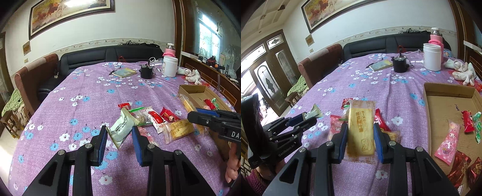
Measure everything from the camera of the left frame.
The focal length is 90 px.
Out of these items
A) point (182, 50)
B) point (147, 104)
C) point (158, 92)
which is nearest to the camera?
point (147, 104)

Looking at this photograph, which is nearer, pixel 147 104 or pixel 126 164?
pixel 126 164

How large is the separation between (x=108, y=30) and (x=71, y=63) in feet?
2.805

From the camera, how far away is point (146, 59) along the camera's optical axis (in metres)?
1.366

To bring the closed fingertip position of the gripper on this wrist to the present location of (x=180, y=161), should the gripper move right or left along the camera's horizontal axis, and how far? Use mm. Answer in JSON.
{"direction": "right", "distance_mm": 49}

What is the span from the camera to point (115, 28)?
1.212 metres

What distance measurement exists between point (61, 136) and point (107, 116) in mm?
126

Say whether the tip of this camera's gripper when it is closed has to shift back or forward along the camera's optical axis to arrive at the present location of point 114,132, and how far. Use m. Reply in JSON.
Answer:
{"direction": "back", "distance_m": 0.020}

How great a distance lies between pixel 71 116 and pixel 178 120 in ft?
0.913

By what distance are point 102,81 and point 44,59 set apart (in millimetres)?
1375

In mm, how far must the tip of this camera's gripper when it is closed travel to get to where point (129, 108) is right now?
112

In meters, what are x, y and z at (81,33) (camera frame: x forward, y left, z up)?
(1.191, 0.676, 1.260)

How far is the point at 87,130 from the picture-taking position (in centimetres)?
19.3

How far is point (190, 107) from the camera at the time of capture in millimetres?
120

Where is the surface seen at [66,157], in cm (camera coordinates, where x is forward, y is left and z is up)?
(6.1, 4.6, -4.7)

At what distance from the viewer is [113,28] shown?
121.2cm

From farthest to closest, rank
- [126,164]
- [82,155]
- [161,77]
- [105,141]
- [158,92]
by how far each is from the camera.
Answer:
[161,77], [158,92], [126,164], [105,141], [82,155]

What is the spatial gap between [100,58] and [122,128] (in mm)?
1432

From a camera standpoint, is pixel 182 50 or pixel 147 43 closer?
pixel 182 50

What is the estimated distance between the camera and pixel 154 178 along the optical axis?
4.2cm

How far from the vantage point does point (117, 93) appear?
0.303 metres

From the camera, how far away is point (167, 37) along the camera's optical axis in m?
1.307

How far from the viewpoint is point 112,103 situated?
0.882ft

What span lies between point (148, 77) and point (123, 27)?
1.469 meters

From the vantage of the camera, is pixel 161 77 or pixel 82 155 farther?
pixel 161 77

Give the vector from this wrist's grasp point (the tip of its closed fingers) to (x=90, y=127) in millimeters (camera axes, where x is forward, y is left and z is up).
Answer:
(69, 65, -19)

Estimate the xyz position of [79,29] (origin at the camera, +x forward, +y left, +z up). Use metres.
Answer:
(1.139, 0.702, 1.324)
